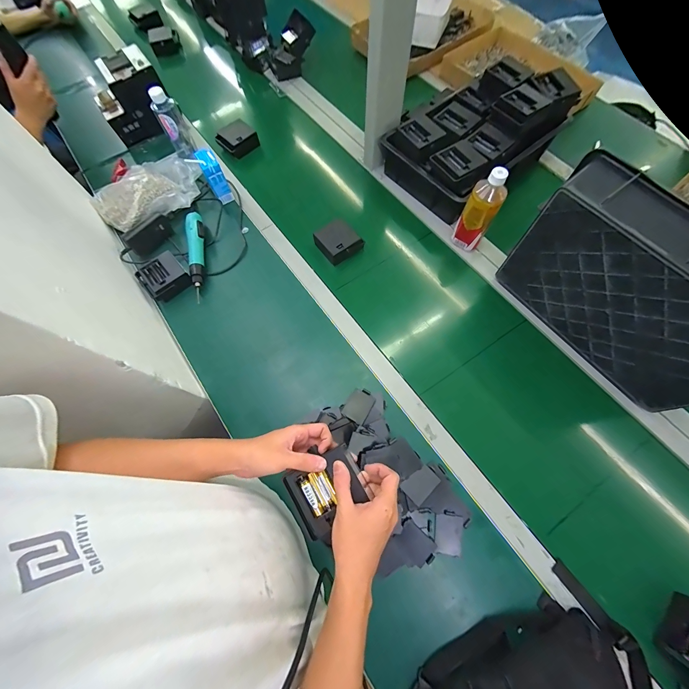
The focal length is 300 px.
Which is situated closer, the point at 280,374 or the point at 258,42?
the point at 280,374

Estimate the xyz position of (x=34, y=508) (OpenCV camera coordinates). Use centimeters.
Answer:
(-20.4, 10.8, 20.1)

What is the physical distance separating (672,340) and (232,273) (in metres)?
0.823

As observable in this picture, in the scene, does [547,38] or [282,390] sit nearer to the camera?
[282,390]

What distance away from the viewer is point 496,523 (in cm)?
51.1

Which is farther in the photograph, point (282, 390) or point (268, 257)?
point (268, 257)

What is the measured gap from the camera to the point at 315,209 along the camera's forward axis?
3.428 feet

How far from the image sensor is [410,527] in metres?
0.514

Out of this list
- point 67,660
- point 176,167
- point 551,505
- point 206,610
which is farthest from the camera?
point 176,167

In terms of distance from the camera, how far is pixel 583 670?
41.9 cm

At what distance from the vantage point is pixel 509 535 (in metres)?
0.503

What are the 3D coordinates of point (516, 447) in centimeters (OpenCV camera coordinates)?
(42.1, 25.2, 74.4)

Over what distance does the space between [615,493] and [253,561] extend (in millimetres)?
595

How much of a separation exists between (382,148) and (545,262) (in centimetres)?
49.2

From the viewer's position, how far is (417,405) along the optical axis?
60.0cm

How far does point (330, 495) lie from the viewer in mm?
390

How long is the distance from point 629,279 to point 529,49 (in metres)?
1.076

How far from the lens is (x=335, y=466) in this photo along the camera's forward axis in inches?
15.04

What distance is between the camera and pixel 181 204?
755 mm

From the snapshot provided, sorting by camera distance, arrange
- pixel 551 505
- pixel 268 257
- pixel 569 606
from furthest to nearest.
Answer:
pixel 268 257, pixel 551 505, pixel 569 606

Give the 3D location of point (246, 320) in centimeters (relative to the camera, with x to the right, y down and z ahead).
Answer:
(-21.5, -5.3, 66.6)

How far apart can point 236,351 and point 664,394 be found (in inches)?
30.86

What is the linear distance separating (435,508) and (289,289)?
1.704 feet
